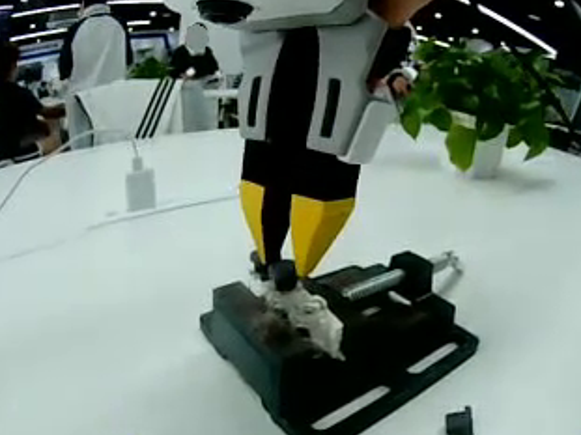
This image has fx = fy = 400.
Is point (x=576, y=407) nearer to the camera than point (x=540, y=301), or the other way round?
Looking at point (x=540, y=301) and point (x=576, y=407), the camera sits closer to point (x=576, y=407).
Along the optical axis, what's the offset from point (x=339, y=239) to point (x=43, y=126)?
From the camera, point (x=43, y=126) is more distant than point (x=339, y=239) by 1502 millimeters.
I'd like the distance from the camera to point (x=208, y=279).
Point (x=208, y=279) is at a depth of 329 millimeters.
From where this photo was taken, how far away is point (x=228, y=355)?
Measured from the camera, point (x=228, y=355) is 225 millimeters away.
